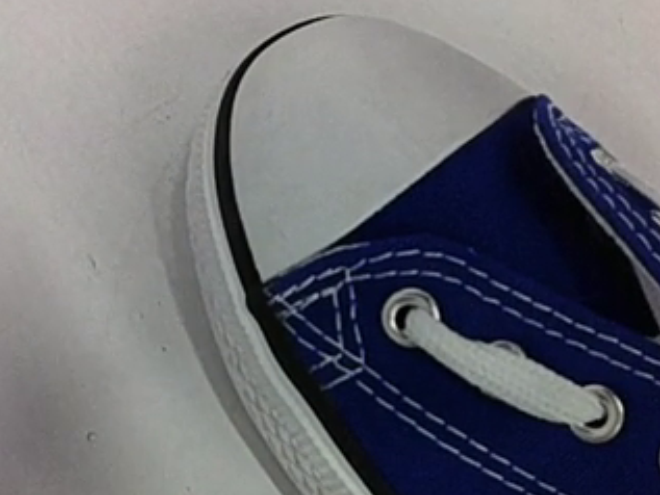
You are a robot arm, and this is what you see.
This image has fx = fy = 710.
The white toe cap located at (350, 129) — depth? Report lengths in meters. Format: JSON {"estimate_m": 0.131}
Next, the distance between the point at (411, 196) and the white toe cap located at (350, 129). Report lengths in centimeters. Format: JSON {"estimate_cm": 1.8}
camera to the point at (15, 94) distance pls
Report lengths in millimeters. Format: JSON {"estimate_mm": 187}
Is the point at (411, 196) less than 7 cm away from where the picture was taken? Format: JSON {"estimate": false}
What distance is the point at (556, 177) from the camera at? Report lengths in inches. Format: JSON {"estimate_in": 4.8}
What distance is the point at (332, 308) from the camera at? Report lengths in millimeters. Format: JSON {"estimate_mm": 118}
